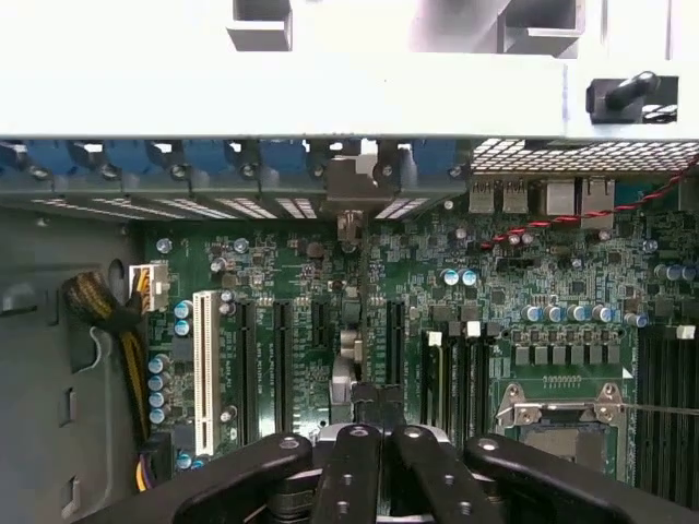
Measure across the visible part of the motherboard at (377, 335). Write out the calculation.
Real span: about 27.5 cm
Edge pixels: (149, 329), (638, 343)
Apparent span = sqrt((638 - 149)^2 + (343 - 329)^2) = 489 px
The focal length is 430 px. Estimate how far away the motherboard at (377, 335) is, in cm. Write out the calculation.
Distance = focal length * real span / apparent span = 430 * 27.5 / 489 = 24.2 cm
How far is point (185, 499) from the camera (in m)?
0.079
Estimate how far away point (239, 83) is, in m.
0.085
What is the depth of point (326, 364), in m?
0.239
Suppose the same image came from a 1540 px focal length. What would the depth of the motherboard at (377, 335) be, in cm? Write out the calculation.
Distance = focal length * real span / apparent span = 1540 * 27.5 / 489 = 86.6 cm
